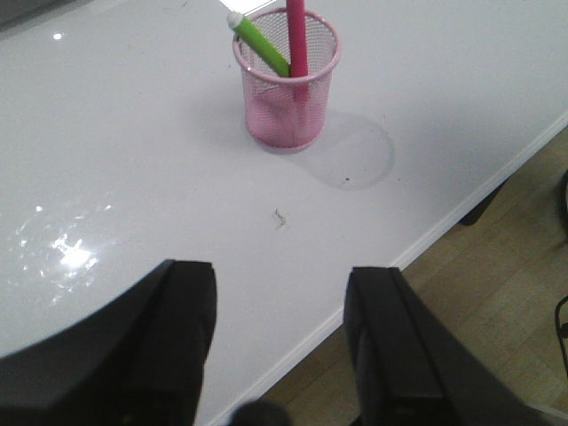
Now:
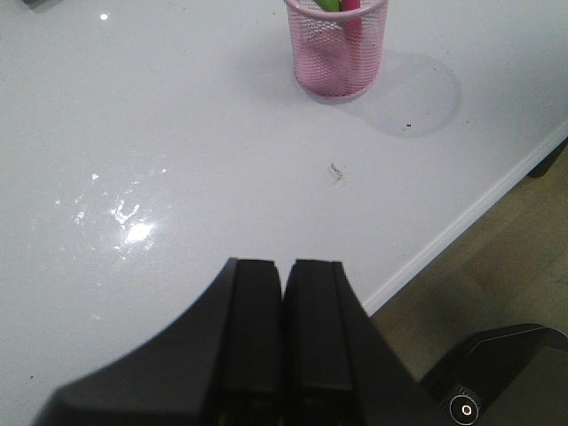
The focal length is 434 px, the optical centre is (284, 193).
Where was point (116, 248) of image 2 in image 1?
[55, 282]
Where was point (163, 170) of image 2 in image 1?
[109, 206]
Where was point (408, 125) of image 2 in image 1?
[347, 179]
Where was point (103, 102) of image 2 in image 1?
[54, 135]
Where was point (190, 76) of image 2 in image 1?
[145, 116]
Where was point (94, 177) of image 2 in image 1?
[38, 209]
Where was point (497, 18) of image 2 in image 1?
[429, 88]
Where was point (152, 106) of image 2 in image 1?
[104, 143]
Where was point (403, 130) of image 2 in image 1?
[342, 182]
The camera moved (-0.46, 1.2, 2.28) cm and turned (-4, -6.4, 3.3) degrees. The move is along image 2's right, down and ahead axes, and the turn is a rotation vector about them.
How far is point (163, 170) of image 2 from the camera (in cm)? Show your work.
In image 1: (109, 206)
Lens distortion: small
With the camera's turn undone = (109, 206) rotated by (4, 6.4, -3.3) degrees = (163, 184)
Disparity in y = 184 − 170 = 14 px
Pixels from centre = 184 − 193 = -9 px
Depth = (focal length × move down − pixels from centre × move ahead) ÷ disparity = (434 × 1.2 − (-9) × 2.28) ÷ 14 = (520.8 − (-20.52)) ÷ 14 = 541.32 ÷ 14 = 38.7 cm
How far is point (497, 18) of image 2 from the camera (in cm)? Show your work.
In image 1: (429, 88)
Lens distortion: small
With the camera's turn undone = (429, 88) rotated by (4, 6.4, -3.3) degrees = (481, 39)
Disparity in y = 39 − 18 = 21 px
Pixels from centre = 39 − 193 = -154 px
Depth = (focal length × move down − pixels from centre × move ahead) ÷ disparity = (434 × 1.2 − (-154) × 2.28) ÷ 21 = (520.8 − (-351.12)) ÷ 21 = 871.92 ÷ 21 = 41.5 cm
